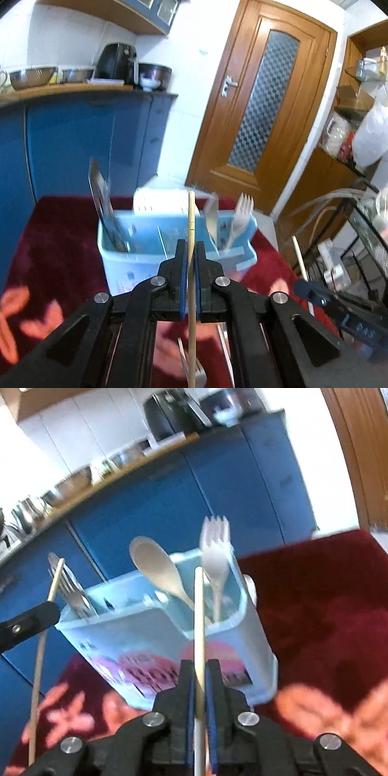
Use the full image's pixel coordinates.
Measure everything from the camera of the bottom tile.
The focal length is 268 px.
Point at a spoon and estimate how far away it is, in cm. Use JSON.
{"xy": [160, 568], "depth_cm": 23.3}
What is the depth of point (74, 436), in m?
1.016
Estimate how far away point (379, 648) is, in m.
0.221
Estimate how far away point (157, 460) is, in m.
0.784
